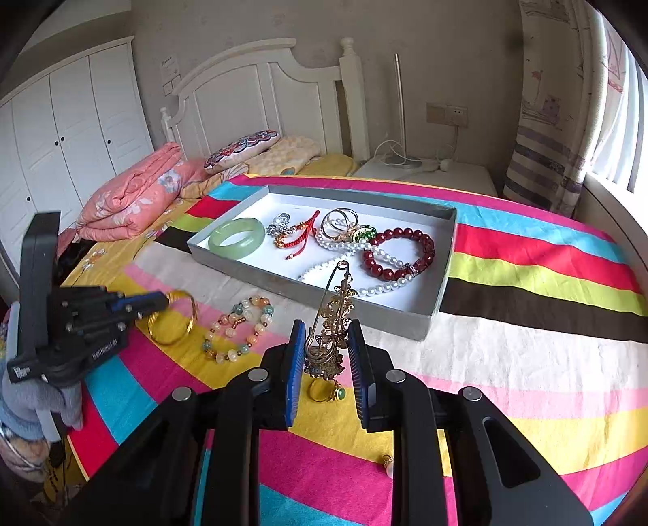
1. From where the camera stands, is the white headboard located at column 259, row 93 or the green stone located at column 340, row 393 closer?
the green stone
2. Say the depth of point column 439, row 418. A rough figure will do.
about 6cm
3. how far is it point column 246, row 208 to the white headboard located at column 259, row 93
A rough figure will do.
about 106cm
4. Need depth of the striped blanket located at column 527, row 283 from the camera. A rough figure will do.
about 19cm
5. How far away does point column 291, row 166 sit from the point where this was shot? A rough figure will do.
about 93cm
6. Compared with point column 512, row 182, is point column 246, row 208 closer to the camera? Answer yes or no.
yes
